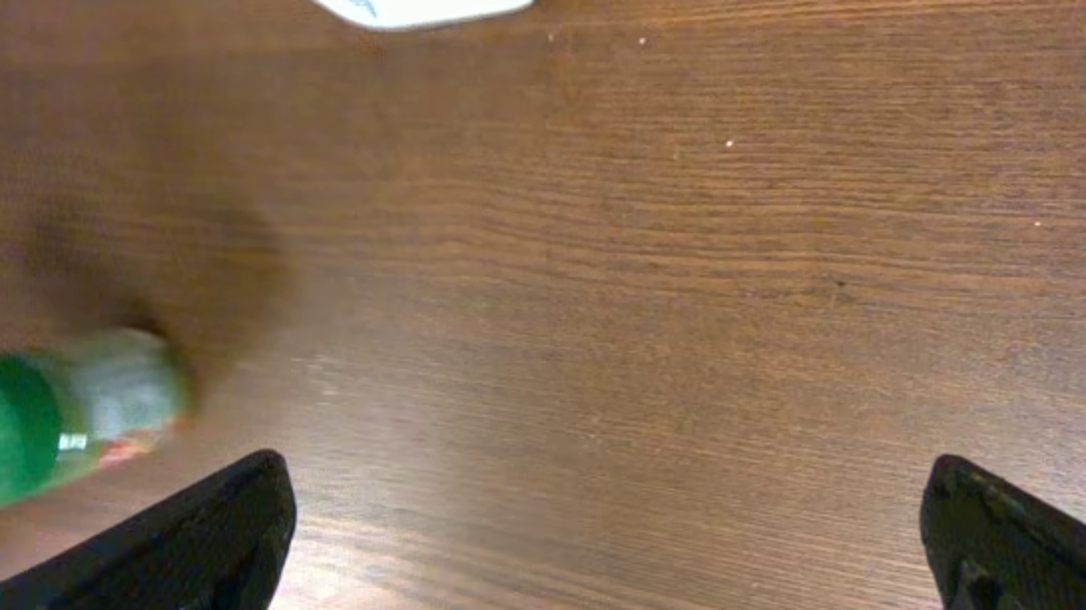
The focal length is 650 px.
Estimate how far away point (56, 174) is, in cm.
37.0
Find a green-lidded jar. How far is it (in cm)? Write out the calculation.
Position in the image: (80, 403)
Opposite edges: (59, 348), (85, 473)
Apparent size = √((85 − 59)² + (473 − 348)²) = 128 px
True size ≈ 6.0 cm
Depth = focal length × true size / apparent size = 650 × 6.0 / 128 = 30.5 cm
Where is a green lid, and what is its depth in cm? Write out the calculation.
Position in the image: (14, 401)
Opposite edges: (16, 357), (16, 499)
Apparent size = 499 − 357 = 142 px
True size ≈ 6.1 cm
Depth = focal length × true size / apparent size = 650 × 6.1 / 142 = 27.9 cm
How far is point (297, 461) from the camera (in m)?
0.333
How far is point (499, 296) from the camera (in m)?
0.288
